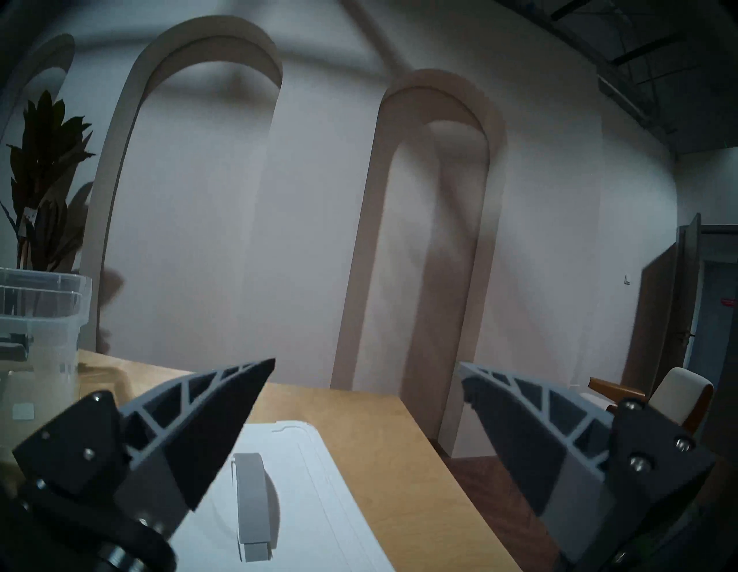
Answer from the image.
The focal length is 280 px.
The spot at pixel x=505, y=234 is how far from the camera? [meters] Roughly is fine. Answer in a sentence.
From the look of it, the spot at pixel x=505, y=234 is 1.6 m from the camera.
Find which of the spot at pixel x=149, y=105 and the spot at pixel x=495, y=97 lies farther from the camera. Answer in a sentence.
Measured from the camera, the farther of the spot at pixel x=149, y=105 and the spot at pixel x=495, y=97 is the spot at pixel x=495, y=97.
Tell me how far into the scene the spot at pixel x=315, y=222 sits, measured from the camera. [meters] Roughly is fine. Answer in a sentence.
Seen from the camera, the spot at pixel x=315, y=222 lies at a depth of 1.3 m.
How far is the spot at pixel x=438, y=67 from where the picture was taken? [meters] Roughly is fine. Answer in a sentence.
In camera coordinates, the spot at pixel x=438, y=67 has a depth of 1.4 m.
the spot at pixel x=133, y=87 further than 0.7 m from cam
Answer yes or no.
yes
